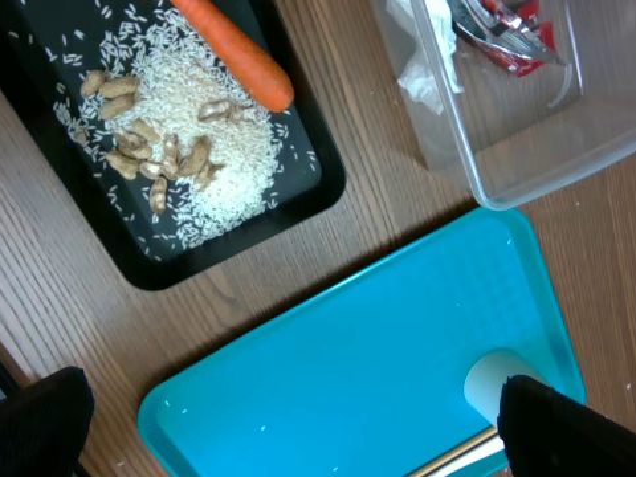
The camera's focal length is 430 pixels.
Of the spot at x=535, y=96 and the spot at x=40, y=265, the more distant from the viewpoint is the spot at x=535, y=96.
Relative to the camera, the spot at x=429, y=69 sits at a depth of 312 mm.
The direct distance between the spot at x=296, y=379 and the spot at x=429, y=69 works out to 297 mm.
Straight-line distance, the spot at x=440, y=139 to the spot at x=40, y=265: 352 mm.
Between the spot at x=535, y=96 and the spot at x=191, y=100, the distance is 299 mm.
